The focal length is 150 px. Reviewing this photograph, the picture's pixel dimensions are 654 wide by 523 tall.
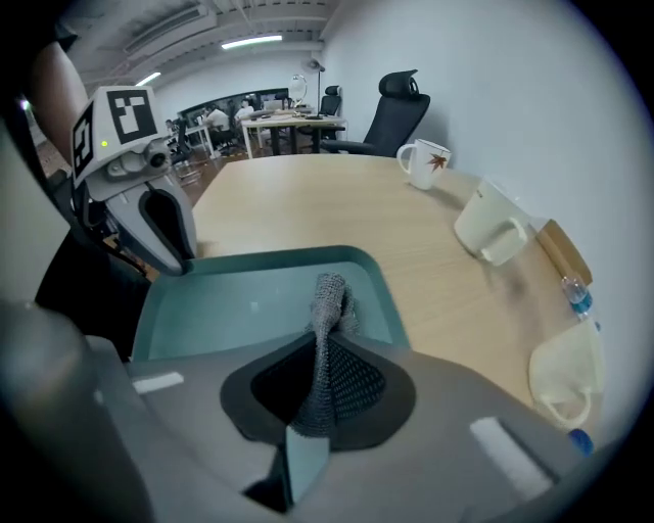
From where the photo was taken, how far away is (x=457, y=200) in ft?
0.915

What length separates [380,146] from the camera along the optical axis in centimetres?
78.0

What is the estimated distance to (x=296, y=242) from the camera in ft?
0.592

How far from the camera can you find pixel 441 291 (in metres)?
0.145

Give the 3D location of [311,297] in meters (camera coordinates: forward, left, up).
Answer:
(0.138, 0.013, -0.037)

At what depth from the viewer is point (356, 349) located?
0.250 feet

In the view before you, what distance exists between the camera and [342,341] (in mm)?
88

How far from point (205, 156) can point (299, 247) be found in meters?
4.632

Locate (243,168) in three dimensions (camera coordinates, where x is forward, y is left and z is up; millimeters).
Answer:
(317, 198, 218)

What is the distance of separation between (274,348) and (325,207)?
19.6 centimetres

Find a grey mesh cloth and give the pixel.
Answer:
(329, 306)

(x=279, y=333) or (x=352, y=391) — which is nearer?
(x=352, y=391)

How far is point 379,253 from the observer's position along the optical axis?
17.4 cm

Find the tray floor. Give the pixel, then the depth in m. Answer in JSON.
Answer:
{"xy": [234, 311], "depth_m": 0.125}

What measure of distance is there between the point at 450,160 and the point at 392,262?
0.911 m

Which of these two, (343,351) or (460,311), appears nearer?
(343,351)

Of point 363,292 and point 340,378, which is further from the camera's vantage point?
point 363,292

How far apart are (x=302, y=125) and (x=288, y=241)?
1.277 meters

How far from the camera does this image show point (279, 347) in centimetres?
7.9
